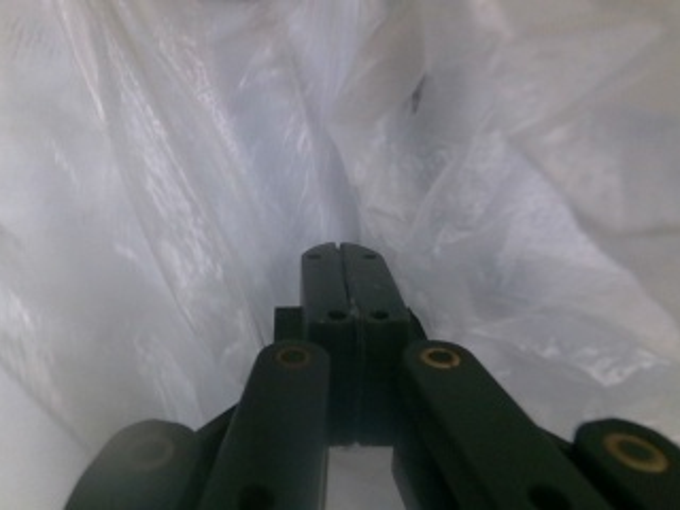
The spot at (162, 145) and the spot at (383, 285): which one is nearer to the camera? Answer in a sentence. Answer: The spot at (383, 285) is in front.
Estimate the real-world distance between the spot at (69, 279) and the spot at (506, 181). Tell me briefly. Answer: About 11.8 cm, straight-line.
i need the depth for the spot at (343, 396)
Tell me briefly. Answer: About 8.0 cm.
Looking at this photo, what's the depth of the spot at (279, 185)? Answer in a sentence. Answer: It's roughly 12.2 cm from the lens.
